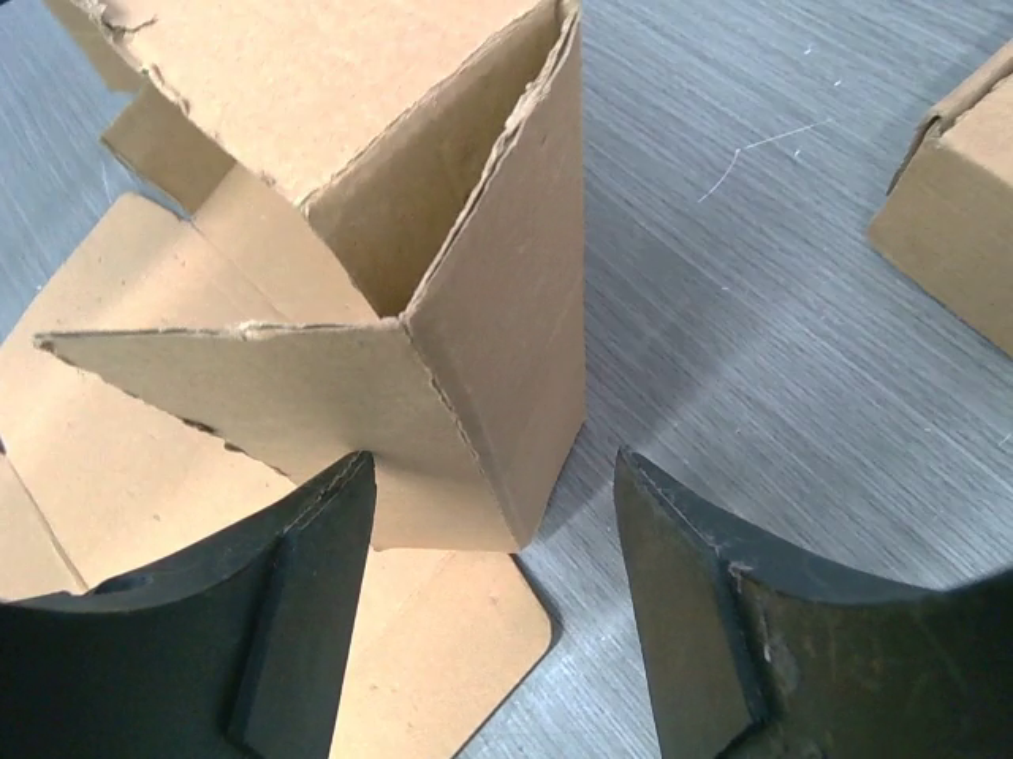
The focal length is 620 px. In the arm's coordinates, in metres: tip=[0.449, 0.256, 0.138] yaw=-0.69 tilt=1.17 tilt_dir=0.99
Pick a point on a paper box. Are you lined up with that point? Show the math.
Paper box: pixel (944, 222)
Where the gripper would land, going straight down: (488, 461)
Offset right in the image ≈ 0.137 m
Offset up in the image ≈ 0.085 m
Image right, in the arm's axes = (cos(yaw), sin(yaw)) = (cos(-0.69), sin(-0.69)) = (0.771, -0.637)
Image up, in the arm's axes = (-sin(yaw), cos(yaw)) = (0.637, 0.771)
Move = offset right · image right + offset up · image up = 0.137 · (0.771, -0.637) + 0.085 · (0.637, 0.771) = (0.160, -0.022) m
New position = tip + move = (0.449, 0.256) + (0.160, -0.022) = (0.609, 0.234) m
Distance to move = √(0.160² + (-0.022)²) = 0.162 m
Lined up (within 0.02 m)? 0.162 ≥ 0.02, so no
